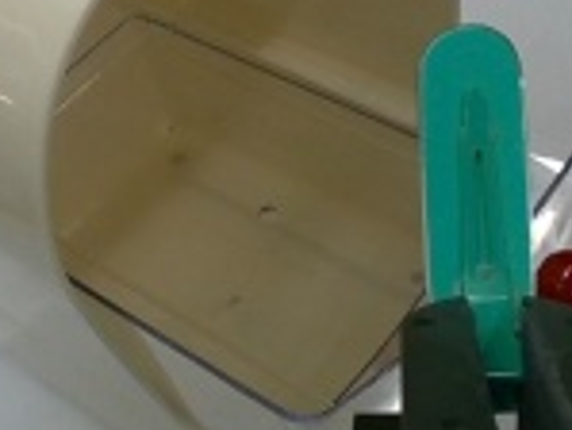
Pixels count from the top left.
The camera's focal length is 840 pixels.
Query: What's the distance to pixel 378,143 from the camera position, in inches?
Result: roughly 11.1 in
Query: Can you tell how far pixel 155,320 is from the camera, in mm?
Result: roughly 333 mm
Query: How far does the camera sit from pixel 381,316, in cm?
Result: roughly 30.9 cm
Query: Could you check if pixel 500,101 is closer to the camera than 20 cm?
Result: yes
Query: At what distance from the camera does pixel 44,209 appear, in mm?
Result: roughly 140 mm
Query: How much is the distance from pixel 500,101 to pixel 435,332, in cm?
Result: roughly 4.1 cm
